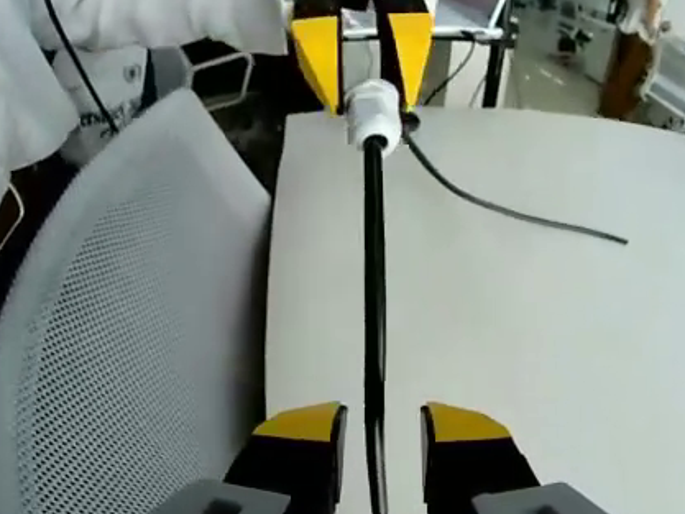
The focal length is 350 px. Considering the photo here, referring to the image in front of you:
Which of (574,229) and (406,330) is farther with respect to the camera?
(574,229)

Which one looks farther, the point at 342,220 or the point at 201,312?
the point at 342,220

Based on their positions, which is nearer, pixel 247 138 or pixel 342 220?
pixel 342 220

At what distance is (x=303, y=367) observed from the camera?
10.14 inches

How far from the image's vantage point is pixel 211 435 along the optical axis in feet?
0.702

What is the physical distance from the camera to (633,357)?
230 millimetres

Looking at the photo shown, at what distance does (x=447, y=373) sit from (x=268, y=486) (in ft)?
0.690

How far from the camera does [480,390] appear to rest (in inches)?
9.26

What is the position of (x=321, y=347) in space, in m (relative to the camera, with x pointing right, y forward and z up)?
(-0.017, 0.268, -0.071)

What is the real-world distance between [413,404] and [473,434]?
0.164 metres

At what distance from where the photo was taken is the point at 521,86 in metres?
2.587

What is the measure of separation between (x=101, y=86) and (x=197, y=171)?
2.056ft

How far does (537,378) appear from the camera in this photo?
0.235 meters

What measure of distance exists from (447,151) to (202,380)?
0.402m

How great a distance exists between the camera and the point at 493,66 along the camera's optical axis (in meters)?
0.603

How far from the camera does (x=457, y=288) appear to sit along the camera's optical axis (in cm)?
29.9

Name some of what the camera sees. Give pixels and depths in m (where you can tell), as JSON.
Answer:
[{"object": "gland", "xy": [376, 117], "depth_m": 0.110}, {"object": "cable", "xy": [373, 306]}]

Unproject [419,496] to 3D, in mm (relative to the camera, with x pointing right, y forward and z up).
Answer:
(47, 187, -161)
